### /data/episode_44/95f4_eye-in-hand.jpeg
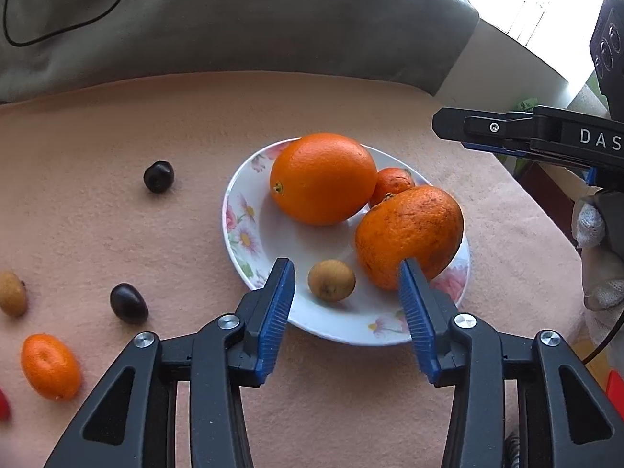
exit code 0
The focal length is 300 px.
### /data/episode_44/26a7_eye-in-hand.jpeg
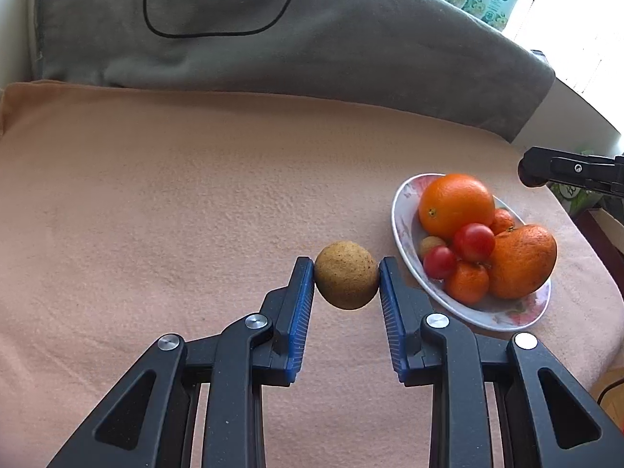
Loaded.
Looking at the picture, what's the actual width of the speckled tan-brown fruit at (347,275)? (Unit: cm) 2.9 cm
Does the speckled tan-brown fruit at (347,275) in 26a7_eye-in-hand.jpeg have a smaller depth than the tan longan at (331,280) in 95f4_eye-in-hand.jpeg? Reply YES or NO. YES
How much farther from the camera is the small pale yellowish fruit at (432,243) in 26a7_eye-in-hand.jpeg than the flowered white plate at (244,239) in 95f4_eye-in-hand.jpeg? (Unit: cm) 6.3 cm
